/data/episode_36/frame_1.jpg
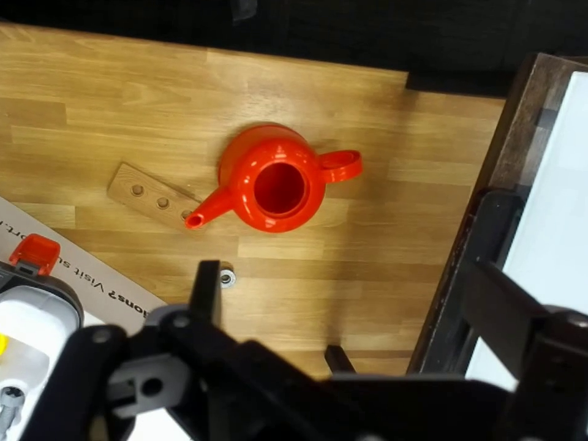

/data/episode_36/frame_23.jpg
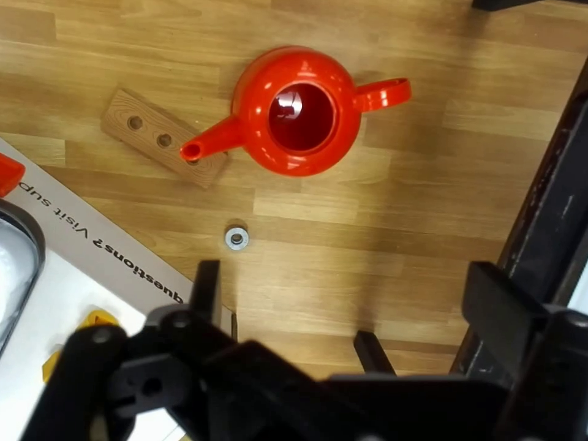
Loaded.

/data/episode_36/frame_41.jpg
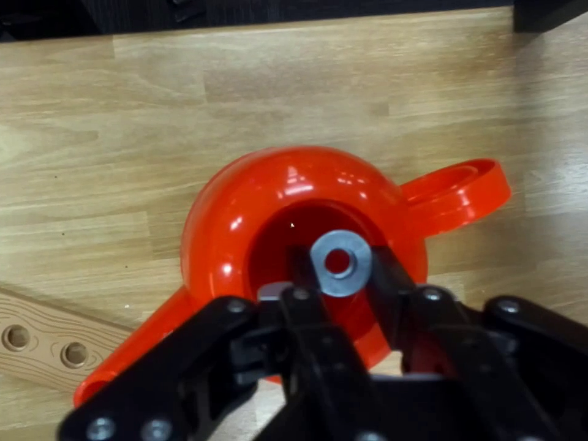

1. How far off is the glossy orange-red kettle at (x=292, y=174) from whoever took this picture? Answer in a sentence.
It's 15.5 centimetres away.
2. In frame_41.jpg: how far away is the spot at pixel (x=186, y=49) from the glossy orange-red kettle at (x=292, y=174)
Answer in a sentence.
That's roughly 12.0 centimetres.
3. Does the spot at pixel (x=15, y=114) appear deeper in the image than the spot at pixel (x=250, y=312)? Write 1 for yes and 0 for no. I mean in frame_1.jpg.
0
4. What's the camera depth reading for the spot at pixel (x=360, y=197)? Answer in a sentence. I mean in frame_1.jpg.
It's roughly 54.4 centimetres from the lens.
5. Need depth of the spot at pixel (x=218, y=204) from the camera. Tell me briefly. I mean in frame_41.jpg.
Around 15.5 centimetres.
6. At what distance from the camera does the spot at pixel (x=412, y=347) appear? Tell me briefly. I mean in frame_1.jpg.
Estimated at 64.4 centimetres.
